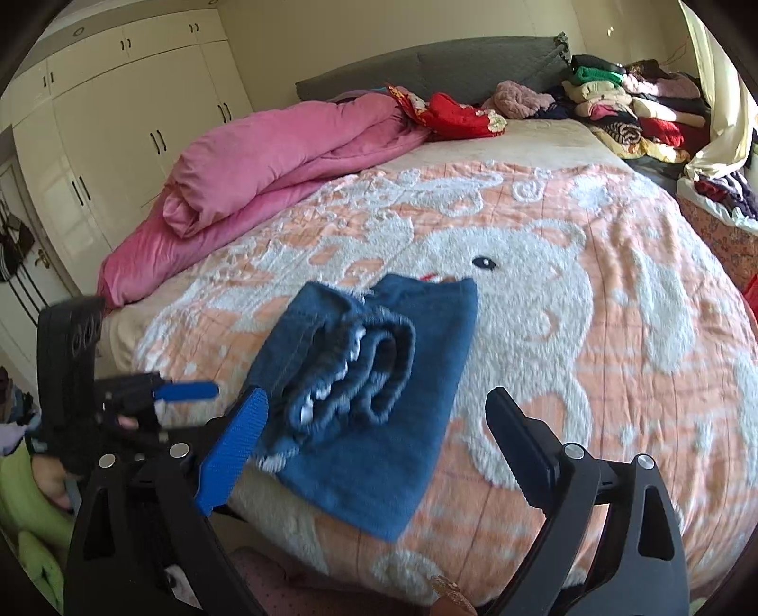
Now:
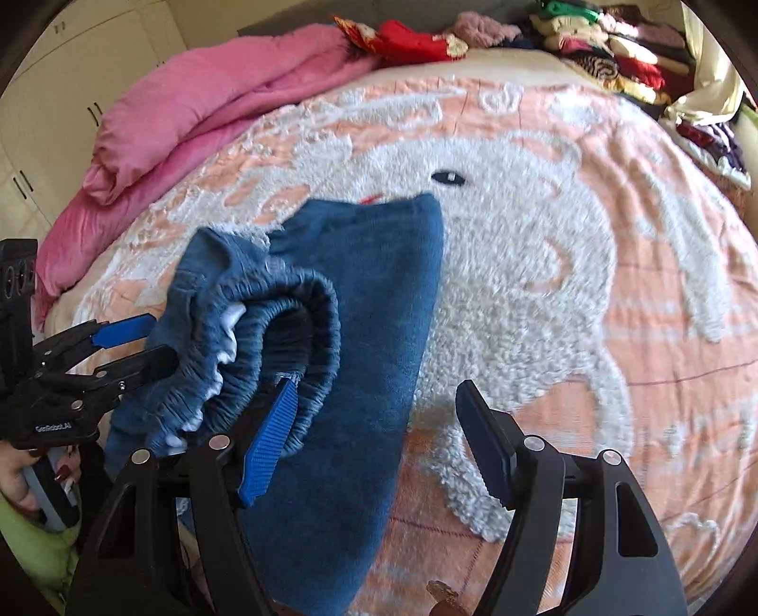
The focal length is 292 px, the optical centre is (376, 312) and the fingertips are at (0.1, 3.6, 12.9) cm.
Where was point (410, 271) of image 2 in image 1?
[456, 328]
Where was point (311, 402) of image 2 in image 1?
[394, 392]
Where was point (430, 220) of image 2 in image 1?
[470, 298]
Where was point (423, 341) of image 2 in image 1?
[461, 368]
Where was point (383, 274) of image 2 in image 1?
[440, 330]
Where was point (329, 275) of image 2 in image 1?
[413, 322]
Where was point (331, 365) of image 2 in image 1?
[407, 372]
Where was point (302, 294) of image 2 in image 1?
[397, 330]
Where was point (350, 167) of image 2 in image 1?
[414, 248]
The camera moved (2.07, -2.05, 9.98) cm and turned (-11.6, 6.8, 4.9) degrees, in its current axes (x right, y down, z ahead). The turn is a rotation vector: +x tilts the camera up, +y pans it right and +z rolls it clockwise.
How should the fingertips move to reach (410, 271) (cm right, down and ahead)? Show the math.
Match in image 1: (456, 328)
Lens distortion: small
Without the rotation = (456, 328) rotated by (11.6, -6.8, -4.9) degrees = (419, 264)
Disparity in x = 419 - 410 = 9 px, too small to triangulate
Depth ~ 15.3 cm
Right of the camera = (x - centre x) * depth / focal length = (410 - 376) * 15.3 / 292 = 1.8 cm
Down from the camera = (y - centre y) * depth / focal length = (271 - 312) * 15.3 / 292 = -2.1 cm
Offset = (right, down, depth) - fingertips = (1.8, -2.1, 15.3) - (0.1, 3.6, 12.9) = (1.7, -5.7, 2.4) cm
Between the fingers? no
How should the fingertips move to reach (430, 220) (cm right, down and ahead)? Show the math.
Match in image 1: (470, 298)
Lens distortion: too large to triangulate
Depth ~ 16.1 cm
Right of the camera ~ 3.1 cm
Down from the camera ~ -5.3 cm
Offset = (right, down, depth) - fingertips = (3.1, -5.3, 16.1) - (0.1, 3.6, 12.9) = (3.0, -8.9, 3.2) cm
Between the fingers? no
